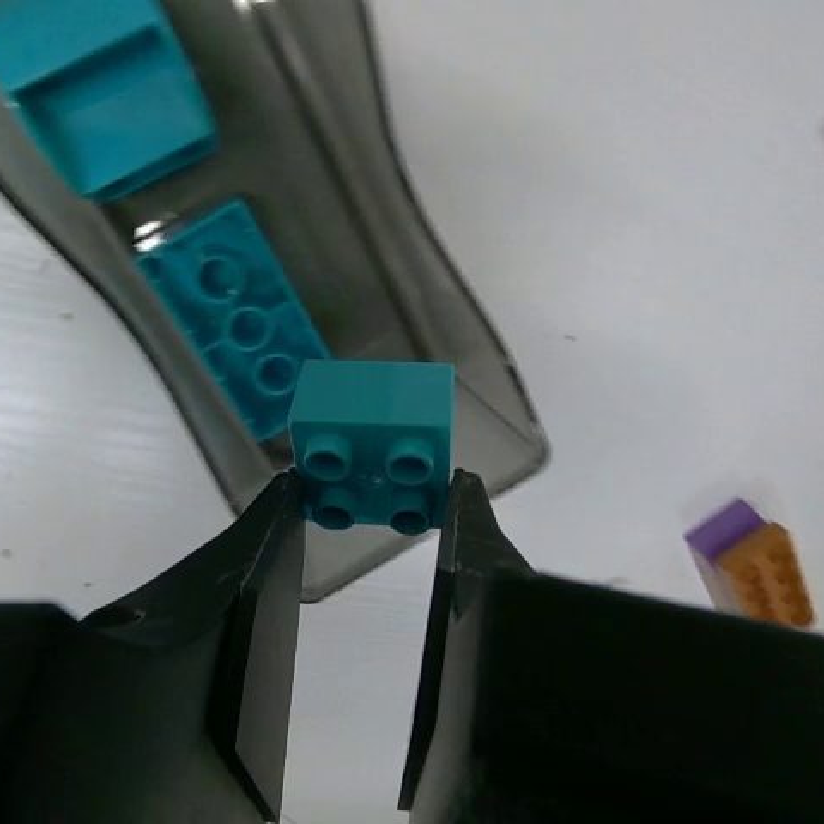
Prompt: Down or up in the picture: which way must the orange-brown brick at [761, 567] go to end up at the teal studded plastic brick at [371, 421]?
Response: Up.

Prompt: in this photo, which way does the orange-brown brick at [761, 567] have to slide to end up at the teal studded plastic brick at [371, 421]: right or left?
Response: Left.

Prompt: To place the purple brick at [714, 536] at the horizontal centre of the image, should we move it left or right?
Response: Left.

Prompt: Does the teal studded plastic brick at [371, 421] measure more than 52 mm in width? Yes or no?
Response: No.

Prompt: Seen from the camera, does the teal studded plastic brick at [371, 421] appear farther or closer than the orange-brown brick at [761, 567]?
Response: Closer.

